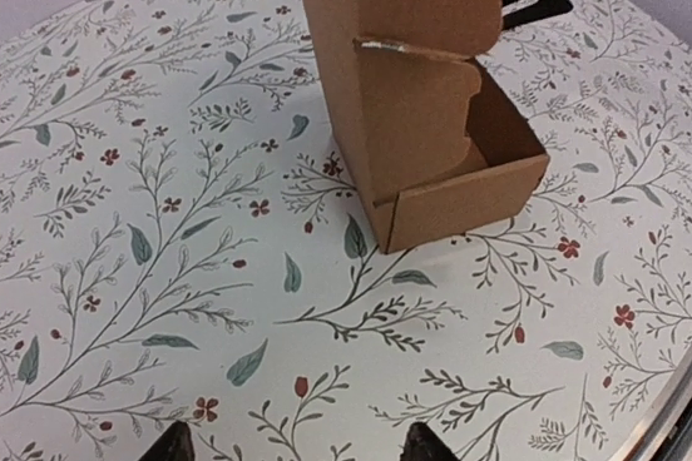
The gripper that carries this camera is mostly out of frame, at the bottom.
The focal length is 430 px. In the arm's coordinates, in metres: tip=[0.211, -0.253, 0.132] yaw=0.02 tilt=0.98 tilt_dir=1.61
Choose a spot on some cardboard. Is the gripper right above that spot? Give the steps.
Cardboard: pixel (465, 179)
Going straight down, the gripper lands at: (307, 456)
Gap right in the image ≈ 0.085 m
Gap up in the image ≈ 0.128 m
Image right, in the arm's axes = (cos(yaw), sin(yaw)) = (cos(0.02), sin(0.02)) = (1.000, 0.020)
Image up, in the arm's axes = (-sin(yaw), cos(yaw)) = (-0.020, 1.000)
Move = gap right × image right + gap up × image up = 0.085 × (1.000, 0.020) + 0.128 × (-0.020, 1.000) = (0.082, 0.130) m
New position = tip + move = (0.211, -0.253) + (0.082, 0.130) = (0.293, -0.123) m
Distance to move = √(0.082² + 0.130²) = 0.154 m
Lined up (within 0.02 m)? 0.154 ≥ 0.02, so no
